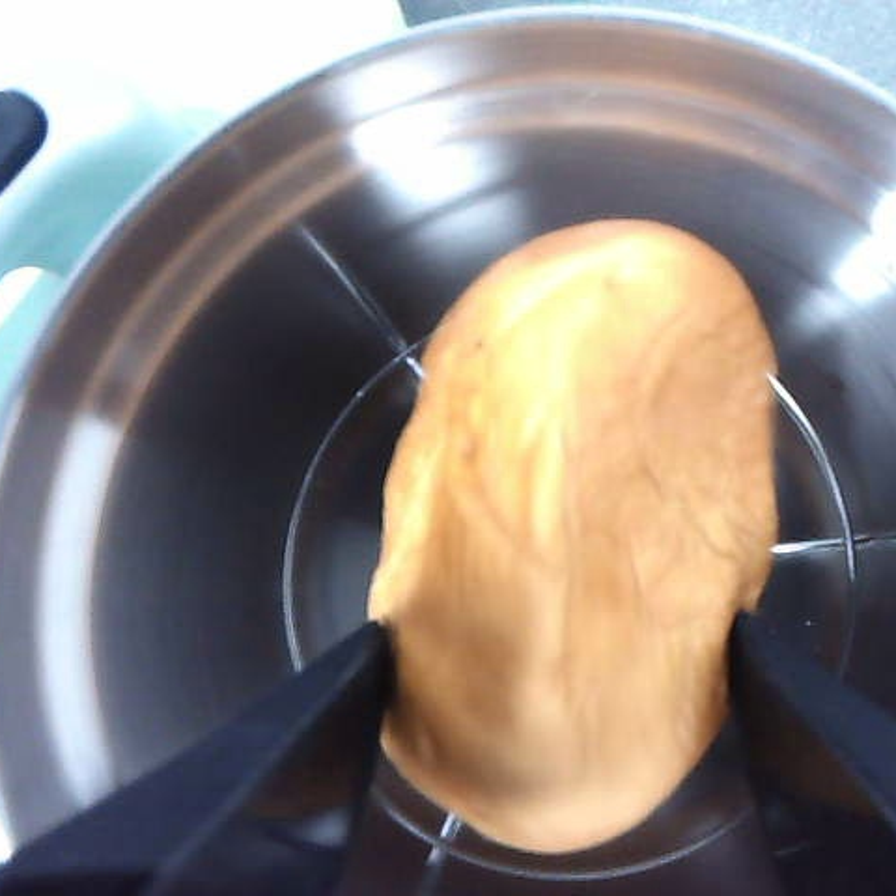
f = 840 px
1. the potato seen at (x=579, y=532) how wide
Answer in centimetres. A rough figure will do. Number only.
5
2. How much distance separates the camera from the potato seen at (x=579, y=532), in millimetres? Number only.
102
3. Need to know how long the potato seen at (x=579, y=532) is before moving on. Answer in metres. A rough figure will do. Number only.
0.08
